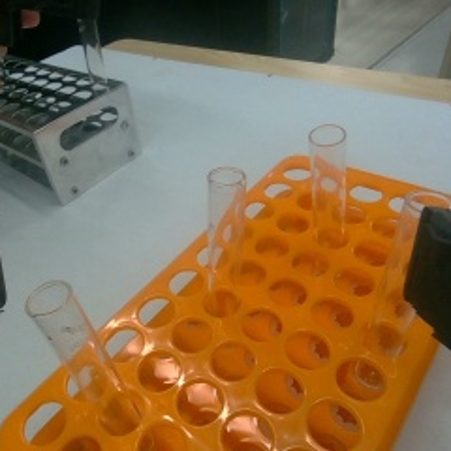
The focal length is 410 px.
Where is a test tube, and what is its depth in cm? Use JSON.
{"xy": [53, 309], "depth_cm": 12.9}
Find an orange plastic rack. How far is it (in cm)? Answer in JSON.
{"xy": [239, 361], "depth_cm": 17.8}
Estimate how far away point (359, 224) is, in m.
0.221
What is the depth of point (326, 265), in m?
0.205
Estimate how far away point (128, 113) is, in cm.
38.0
